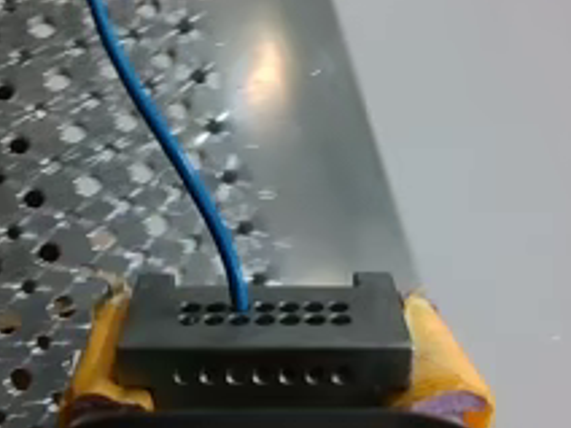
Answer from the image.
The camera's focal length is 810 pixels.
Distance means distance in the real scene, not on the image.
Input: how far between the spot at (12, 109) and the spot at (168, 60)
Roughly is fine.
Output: 6 cm
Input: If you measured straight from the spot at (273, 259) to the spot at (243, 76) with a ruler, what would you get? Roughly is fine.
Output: 7 cm
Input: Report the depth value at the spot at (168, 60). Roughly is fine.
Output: 30 cm
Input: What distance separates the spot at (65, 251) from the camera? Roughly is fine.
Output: 28 cm
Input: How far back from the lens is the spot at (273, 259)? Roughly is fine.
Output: 30 cm
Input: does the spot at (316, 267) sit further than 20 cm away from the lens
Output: yes
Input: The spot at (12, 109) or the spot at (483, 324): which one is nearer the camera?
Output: the spot at (12, 109)
